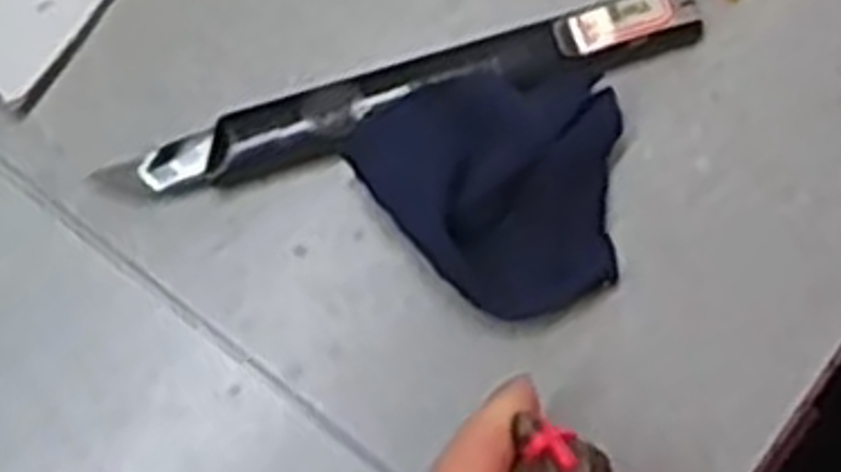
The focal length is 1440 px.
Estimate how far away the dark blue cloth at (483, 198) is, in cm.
32.5
